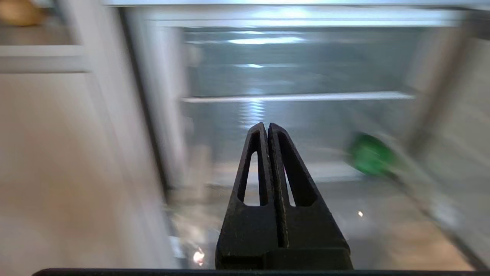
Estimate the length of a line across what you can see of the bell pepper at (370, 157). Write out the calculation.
True size ≈ 8.0 cm
Edge pixels: (362, 173), (380, 140)
Apparent size = sqrt((380 - 362)^2 + (173 - 140)^2) = 38 px
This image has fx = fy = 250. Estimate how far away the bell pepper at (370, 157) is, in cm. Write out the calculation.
Depth = focal length * true size / apparent size = 250 * 8.0 / 38 = 52.6 cm
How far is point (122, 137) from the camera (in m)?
0.503
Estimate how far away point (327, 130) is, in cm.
61.2
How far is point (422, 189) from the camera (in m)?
0.457
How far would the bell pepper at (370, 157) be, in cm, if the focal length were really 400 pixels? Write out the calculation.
Depth = focal length * true size / apparent size = 400 * 8.0 / 38 = 84.2 cm
